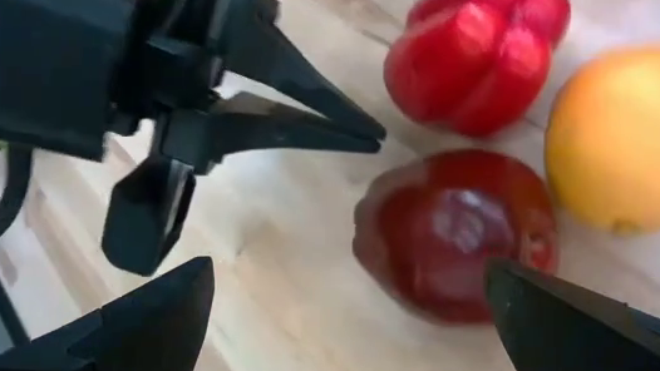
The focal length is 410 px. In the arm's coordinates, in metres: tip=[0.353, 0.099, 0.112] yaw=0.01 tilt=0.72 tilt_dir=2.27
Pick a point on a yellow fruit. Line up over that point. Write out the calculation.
Yellow fruit: pixel (636, 122)
Going straight down, the gripper lands at: (415, 279)
Gap right in the picture ≈ 0.077 m
Gap up in the picture ≈ 0.054 m
Picture right, in the arm's axes = (cos(yaw), sin(yaw)) = (cos(0.01), sin(0.01)) = (1.000, 0.010)
Picture up, in the arm's axes = (-sin(yaw), cos(yaw)) = (-0.010, 1.000)
Move = gap right × picture right + gap up × picture up = 0.077 × (1.000, 0.010) + 0.054 × (-0.010, 1.000) = (0.076, 0.055) m
Target = tip + move = (0.353, 0.099) + (0.076, 0.055) = (0.429, 0.154) m
Distance to move = √(0.076² + 0.055²) = 0.094 m
Lined up before moving (within 0.02 m)? 0.094 ≥ 0.02, so no
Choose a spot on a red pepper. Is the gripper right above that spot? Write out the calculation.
Red pepper: pixel (468, 59)
Going straight down, the gripper lands at: (415, 279)
Gap right in the picture ≈ 0.024 m
Gap up in the picture ≈ 0.083 m
Picture right, in the arm's axes = (cos(yaw), sin(yaw)) = (cos(0.01), sin(0.01)) = (1.000, 0.010)
Picture up, in the arm's axes = (-sin(yaw), cos(yaw)) = (-0.010, 1.000)
Move = gap right × picture right + gap up × picture up = 0.024 × (1.000, 0.010) + 0.083 × (-0.010, 1.000) = (0.023, 0.083) m
Target = tip + move = (0.353, 0.099) + (0.023, 0.083) = (0.376, 0.182) m
Distance to move = √(0.023² + 0.083²) = 0.086 m
Lined up (within 0.02 m)? 0.086 ≥ 0.02, so no
